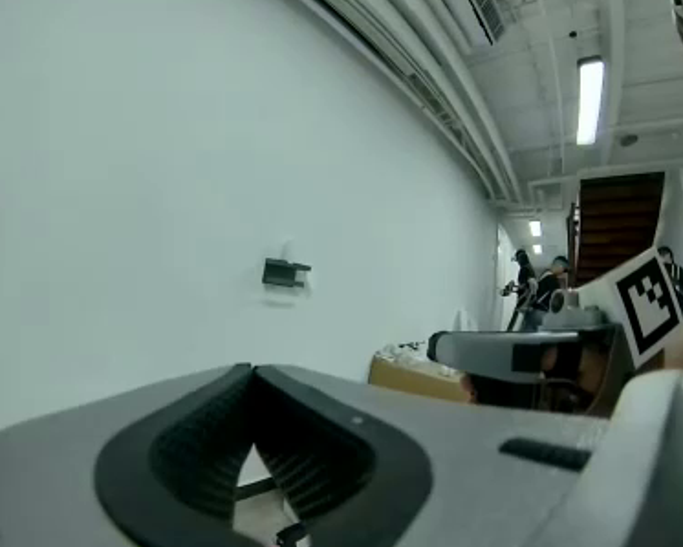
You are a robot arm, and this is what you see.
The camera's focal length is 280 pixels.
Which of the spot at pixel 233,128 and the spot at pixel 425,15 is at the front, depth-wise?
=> The spot at pixel 233,128.
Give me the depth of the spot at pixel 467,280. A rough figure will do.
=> 3.28 m.
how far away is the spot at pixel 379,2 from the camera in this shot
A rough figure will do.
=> 1.16 m.
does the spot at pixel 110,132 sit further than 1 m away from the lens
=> No.
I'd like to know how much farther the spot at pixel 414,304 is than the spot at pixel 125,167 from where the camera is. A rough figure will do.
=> 1.53 m.
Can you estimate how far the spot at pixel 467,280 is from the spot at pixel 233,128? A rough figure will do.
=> 3.08 m.
